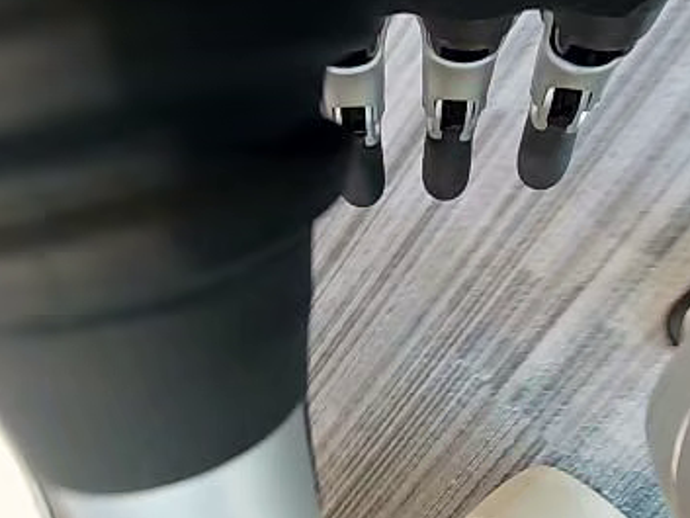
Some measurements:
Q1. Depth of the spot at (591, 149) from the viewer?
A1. I'd estimate 0.552 m.

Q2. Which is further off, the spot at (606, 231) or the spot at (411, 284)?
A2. Farther: the spot at (411, 284)

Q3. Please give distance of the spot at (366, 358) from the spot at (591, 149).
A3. Around 0.330 m.

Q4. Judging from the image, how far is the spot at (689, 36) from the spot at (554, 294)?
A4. Best guess: 0.270 m.

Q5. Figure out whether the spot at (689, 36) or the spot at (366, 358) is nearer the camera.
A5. the spot at (689, 36)

